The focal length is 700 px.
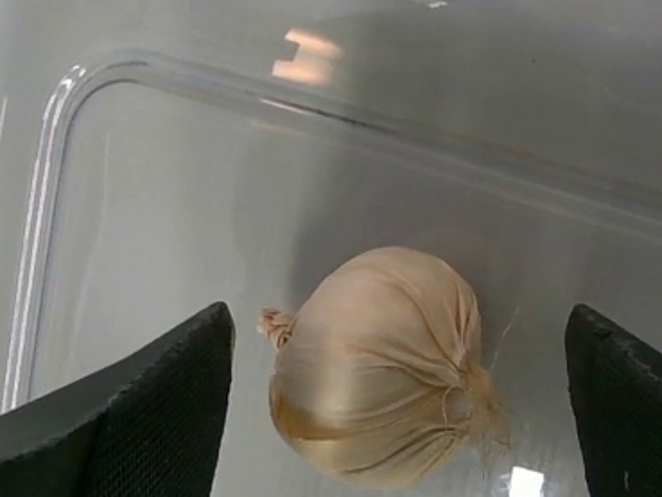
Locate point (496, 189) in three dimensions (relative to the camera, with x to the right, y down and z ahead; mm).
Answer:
(36, -13, 151)

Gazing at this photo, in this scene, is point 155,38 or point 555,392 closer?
point 555,392

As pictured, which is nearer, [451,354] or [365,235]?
[451,354]

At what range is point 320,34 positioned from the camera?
164 mm

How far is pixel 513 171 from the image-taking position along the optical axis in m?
0.149

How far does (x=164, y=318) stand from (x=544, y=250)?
10.4 cm

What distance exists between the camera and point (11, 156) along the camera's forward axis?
0.211 m

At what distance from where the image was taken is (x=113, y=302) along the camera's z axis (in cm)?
20.1

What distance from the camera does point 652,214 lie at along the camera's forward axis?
0.453 feet

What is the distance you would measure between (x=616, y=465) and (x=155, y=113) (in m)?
0.141

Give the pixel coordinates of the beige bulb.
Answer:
(377, 366)

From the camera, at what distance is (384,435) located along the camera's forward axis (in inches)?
4.90

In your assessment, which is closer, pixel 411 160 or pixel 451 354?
pixel 451 354

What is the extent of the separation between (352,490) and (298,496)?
1.6cm

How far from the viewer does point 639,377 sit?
0.312 feet

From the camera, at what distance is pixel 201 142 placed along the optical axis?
183 mm

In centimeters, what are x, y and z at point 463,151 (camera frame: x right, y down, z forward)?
(2.9, -2.1, 15.3)

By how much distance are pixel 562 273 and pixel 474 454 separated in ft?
0.158
